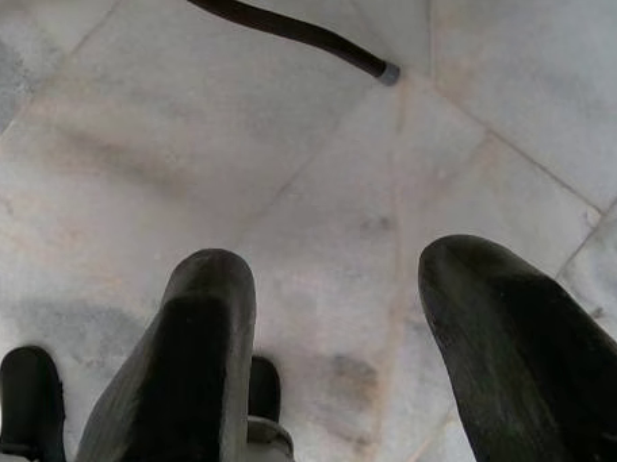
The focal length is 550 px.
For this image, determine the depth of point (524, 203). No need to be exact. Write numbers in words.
Six hundred eighty-seven millimetres.
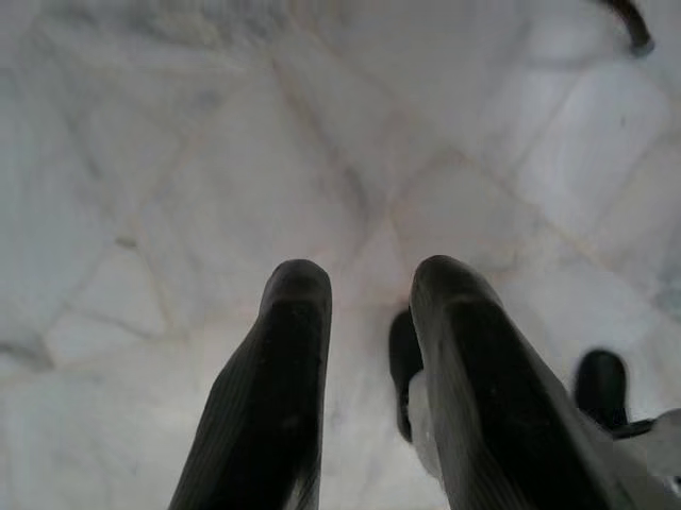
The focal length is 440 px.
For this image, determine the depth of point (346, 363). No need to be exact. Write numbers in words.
Six hundred sixty-three millimetres.
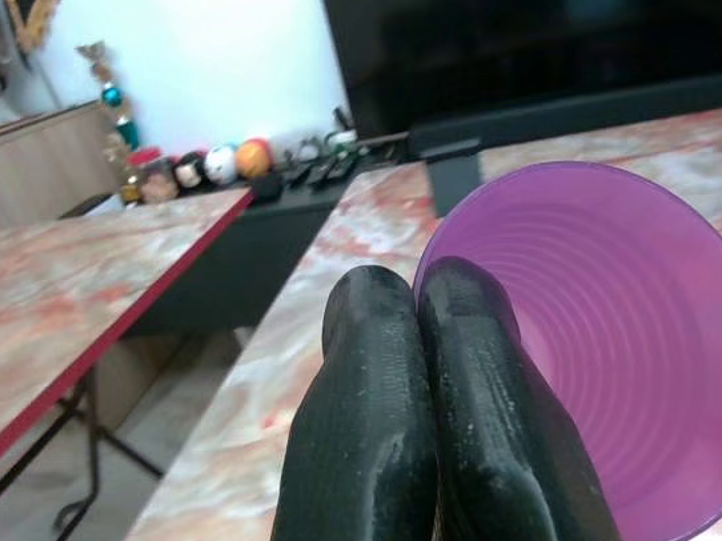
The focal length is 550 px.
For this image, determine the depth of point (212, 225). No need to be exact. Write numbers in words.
Eight hundred seventy-five millimetres.
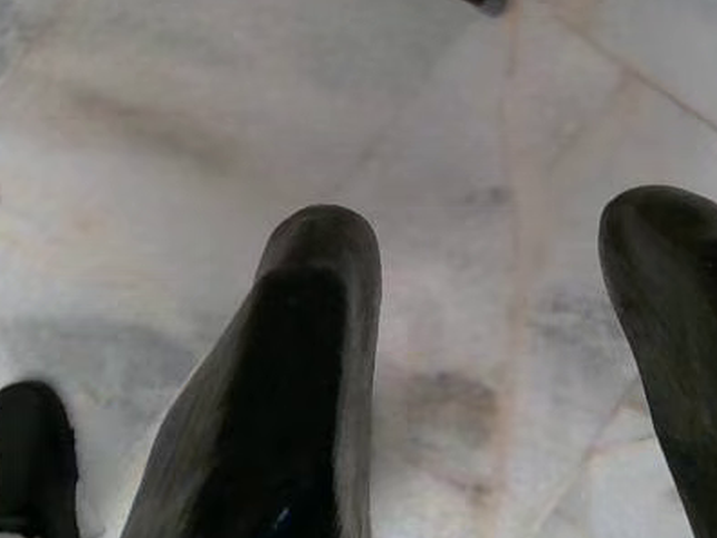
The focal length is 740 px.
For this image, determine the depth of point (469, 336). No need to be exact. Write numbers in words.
Six hundred sixty-eight millimetres.
